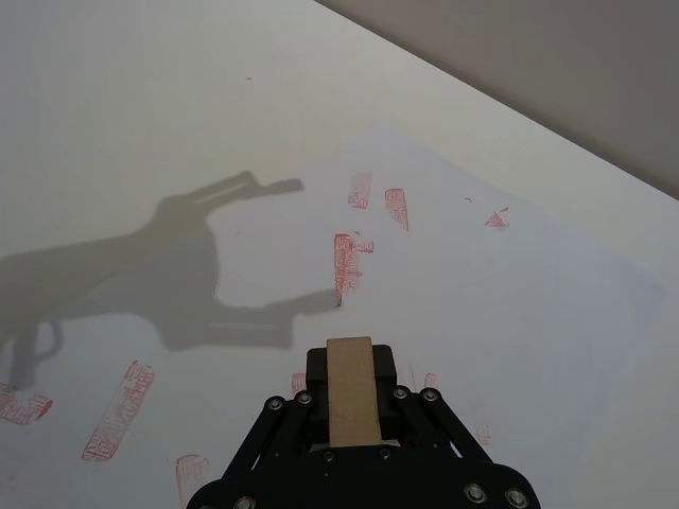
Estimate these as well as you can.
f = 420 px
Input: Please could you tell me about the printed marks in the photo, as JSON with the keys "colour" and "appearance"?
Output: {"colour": "red", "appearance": "patchy, partly faded imprints, some of them with lettering"}
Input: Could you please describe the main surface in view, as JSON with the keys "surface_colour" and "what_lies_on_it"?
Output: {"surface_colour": "white", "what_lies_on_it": "a sheet of paper"}
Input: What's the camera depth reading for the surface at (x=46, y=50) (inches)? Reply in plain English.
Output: 12.5 in or so.
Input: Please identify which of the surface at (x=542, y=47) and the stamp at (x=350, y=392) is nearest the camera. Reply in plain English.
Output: I'd say the stamp at (x=350, y=392).
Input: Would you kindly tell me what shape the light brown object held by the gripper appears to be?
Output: It looks like an elongated rectangular block.
